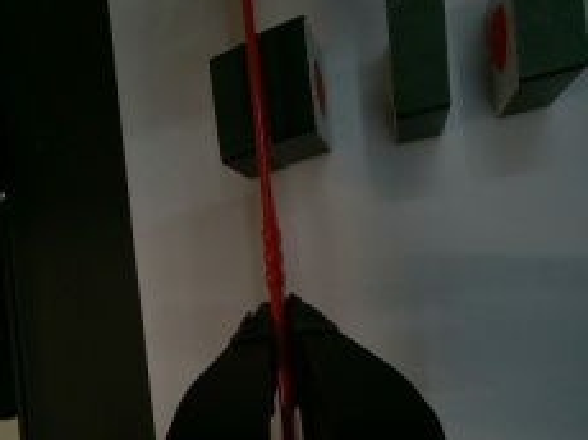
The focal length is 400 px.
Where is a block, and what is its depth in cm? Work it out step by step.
Position in the image: (420, 98)
Endpoints: (392, 63), (445, 60)
Size in pixels = √((445 − 392)² + (63 − 60)²) = 53 px
True size ≈ 1.9 cm
Depth = focal length × true size / size in pixels = 400 × 1.9 / 53 = 14.3 cm
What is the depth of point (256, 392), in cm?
8.5
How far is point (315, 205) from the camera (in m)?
0.201
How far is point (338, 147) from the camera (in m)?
0.197
